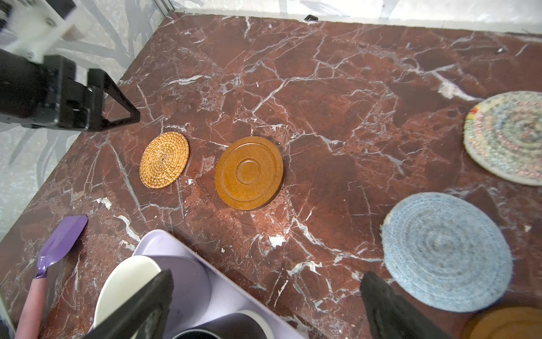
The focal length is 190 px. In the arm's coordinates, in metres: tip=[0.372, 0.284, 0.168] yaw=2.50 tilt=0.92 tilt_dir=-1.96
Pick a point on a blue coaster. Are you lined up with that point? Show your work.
Blue coaster: pixel (445, 251)
Spot straight below the gripper: (300, 267)
Error right in the image ~ 0.149 m
Error up in the image ~ 0.016 m
Image right, in the arm's axes = (cos(yaw), sin(yaw)) = (cos(2.50), sin(2.50)) = (-0.801, 0.598)
Image up, in the arm's axes = (-sin(yaw), cos(yaw)) = (-0.598, -0.801)
Move = error right * image right + error up * image up = 0.149 * (-0.801, 0.598) + 0.016 * (-0.598, -0.801) = (-0.129, 0.076) m
Goal = tip + move = (0.372, 0.284) + (-0.129, 0.076) = (0.243, 0.360) m
Distance to move = sqrt((-0.129)**2 + 0.076**2) = 0.150 m
Lined up (within 0.02 m)? 0.150 >= 0.02, so no
